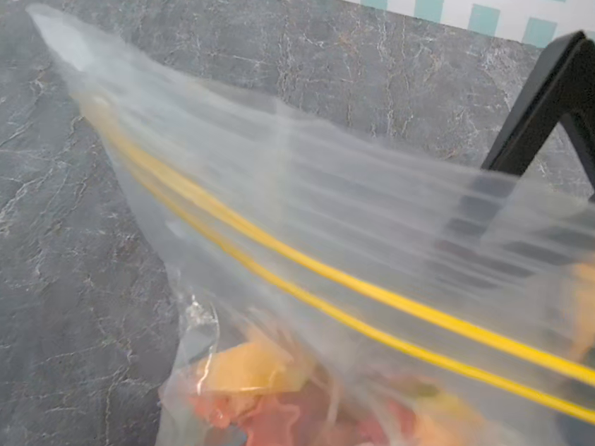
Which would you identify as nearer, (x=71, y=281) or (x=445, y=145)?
(x=71, y=281)

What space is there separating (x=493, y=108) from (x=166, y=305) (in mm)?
280

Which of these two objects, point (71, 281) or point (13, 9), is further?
point (13, 9)

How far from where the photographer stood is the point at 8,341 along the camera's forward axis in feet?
0.822

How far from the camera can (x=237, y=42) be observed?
426 mm

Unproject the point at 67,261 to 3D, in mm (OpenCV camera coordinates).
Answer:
(-117, 20, 281)

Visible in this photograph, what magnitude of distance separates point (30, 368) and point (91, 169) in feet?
0.410

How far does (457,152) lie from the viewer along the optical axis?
0.333 meters

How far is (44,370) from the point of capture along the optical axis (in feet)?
0.788

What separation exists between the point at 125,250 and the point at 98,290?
0.026 meters

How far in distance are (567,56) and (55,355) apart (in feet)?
0.796

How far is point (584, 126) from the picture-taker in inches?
4.83

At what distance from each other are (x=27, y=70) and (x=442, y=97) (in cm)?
30.9

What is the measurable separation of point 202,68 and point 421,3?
0.249 meters

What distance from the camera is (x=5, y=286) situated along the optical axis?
27.2 centimetres

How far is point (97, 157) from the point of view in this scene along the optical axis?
33.3cm

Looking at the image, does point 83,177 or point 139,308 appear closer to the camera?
point 139,308

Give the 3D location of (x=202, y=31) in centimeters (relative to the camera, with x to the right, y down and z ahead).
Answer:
(-7.5, -15.3, 43.8)

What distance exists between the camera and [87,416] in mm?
225

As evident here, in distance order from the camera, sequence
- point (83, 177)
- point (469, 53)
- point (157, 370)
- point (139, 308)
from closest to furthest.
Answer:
point (157, 370) < point (139, 308) < point (83, 177) < point (469, 53)

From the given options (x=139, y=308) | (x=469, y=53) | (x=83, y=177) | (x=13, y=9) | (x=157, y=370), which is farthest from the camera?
(x=13, y=9)

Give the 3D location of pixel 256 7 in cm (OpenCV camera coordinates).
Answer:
(-3.3, -18.8, 46.8)

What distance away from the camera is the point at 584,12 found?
0.434 m
